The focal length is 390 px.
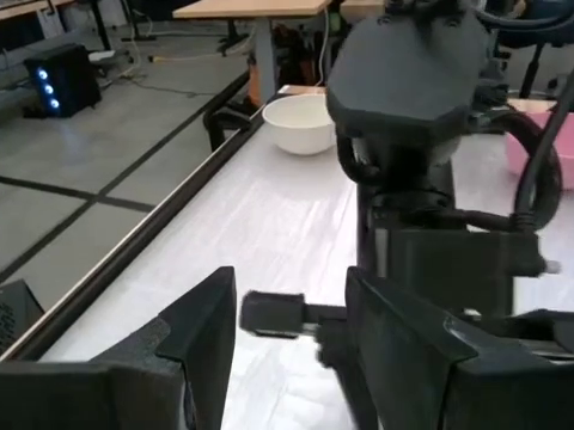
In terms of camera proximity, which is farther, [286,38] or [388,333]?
[286,38]

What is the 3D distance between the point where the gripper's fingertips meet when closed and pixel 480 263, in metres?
0.107

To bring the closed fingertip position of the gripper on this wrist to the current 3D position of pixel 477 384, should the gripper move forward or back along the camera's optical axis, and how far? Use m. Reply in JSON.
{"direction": "back", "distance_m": 0.055}

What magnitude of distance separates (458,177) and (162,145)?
2.335m

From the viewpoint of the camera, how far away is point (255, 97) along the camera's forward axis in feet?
8.879

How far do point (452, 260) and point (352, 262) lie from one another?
0.308 m

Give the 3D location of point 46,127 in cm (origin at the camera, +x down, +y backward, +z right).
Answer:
(-72.1, -300.4, -197.7)

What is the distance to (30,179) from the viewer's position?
2319 millimetres

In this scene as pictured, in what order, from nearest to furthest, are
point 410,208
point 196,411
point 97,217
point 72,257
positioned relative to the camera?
point 196,411
point 410,208
point 72,257
point 97,217

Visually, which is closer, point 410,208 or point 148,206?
point 410,208

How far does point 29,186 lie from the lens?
2251 mm

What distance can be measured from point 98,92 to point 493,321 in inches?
153.45

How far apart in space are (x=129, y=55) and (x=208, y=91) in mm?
1612

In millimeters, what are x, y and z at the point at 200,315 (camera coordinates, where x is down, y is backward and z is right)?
(20, -74, -17)

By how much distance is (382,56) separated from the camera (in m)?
0.161

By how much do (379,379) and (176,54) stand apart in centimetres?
484.1

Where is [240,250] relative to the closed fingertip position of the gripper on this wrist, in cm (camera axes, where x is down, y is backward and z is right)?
(2.7, -40.1, -6.3)

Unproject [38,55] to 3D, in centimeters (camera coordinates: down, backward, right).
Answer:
(-127.8, -292.2, -198.6)

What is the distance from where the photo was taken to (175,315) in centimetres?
7.4

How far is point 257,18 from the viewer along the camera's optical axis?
203.0cm

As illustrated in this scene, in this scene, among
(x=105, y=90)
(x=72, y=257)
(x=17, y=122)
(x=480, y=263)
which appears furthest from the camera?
(x=105, y=90)

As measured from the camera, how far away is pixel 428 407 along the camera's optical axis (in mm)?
66

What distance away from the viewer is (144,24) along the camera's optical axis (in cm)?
496.4

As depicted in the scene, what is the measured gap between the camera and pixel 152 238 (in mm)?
535

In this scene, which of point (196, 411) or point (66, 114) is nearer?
point (196, 411)

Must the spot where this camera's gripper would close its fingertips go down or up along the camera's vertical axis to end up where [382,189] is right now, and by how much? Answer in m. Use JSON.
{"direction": "up", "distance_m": 0.033}

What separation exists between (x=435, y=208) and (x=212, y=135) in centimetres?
67.3
